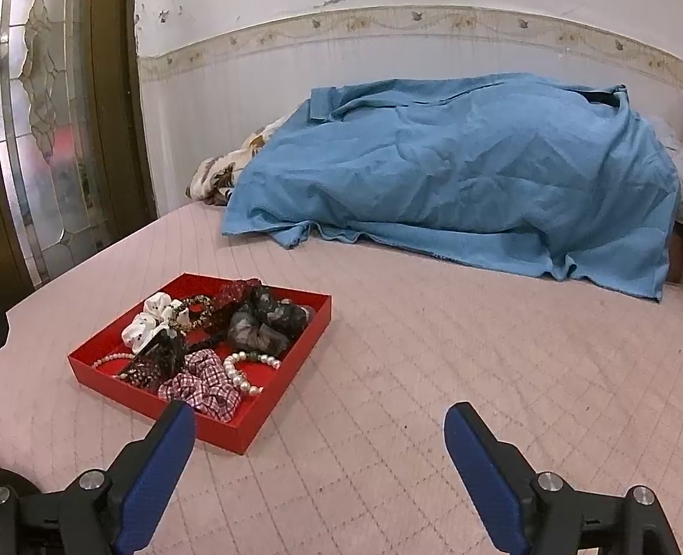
Prompt: distance from camera to the red checked scrunchie at (207, 389)? No need to be exact. Spell it out.
Response: Twelve inches.

Prompt: What's the camera's distance to the crumpled blue cloth at (457, 175)? No need to be exact. Spell it out.
Response: Twenty-five inches.

Prompt: Work out how much farther pixel (18, 250) lies from the camera than the shallow red tray at (213, 434) does. No need to be exact. Spell it out.
Response: Nineteen inches.

Prompt: Compute the depth of pixel (67, 317) in camera coordinates. No need to be exact. Spell it out.
Response: Eighteen inches.

Prompt: how far is it the crumpled blue cloth at (457, 175) to the dark grey scrunchie at (261, 327)
No need to be exact. Spell it out.
Response: Nineteen inches.

Prompt: How far does the dark grey scrunchie at (261, 327) lie from the point of view of this shot? No need to be exact. Spell it out.
Response: Fifteen inches.

